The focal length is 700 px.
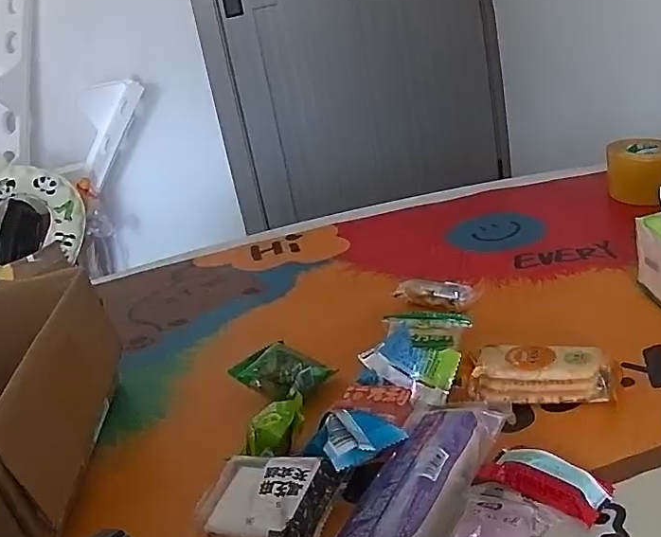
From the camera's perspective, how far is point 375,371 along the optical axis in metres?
0.429

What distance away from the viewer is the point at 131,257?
7.072ft

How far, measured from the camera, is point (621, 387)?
0.411 meters

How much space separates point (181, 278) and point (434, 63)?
1582 millimetres

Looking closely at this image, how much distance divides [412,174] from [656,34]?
42.93 inches

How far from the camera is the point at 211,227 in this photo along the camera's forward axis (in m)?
2.167

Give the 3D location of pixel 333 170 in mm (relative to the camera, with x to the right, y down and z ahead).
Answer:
(9, -302, 2159)

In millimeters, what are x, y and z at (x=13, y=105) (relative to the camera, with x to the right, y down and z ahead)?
(-889, -482, 1828)

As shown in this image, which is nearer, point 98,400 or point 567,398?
point 567,398

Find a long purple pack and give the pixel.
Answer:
(415, 488)

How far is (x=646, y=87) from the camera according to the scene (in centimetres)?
128.1

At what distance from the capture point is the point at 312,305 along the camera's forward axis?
23.05 inches

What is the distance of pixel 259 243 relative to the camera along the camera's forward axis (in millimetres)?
734

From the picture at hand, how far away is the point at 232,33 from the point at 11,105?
656mm

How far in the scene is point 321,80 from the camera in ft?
6.712

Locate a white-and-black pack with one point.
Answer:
(265, 509)

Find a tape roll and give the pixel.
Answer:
(642,170)

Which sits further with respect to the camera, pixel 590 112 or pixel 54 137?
pixel 54 137

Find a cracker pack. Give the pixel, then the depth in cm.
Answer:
(543,371), 40.3 cm

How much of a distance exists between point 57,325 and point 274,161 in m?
1.730

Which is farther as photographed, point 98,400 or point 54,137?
point 54,137
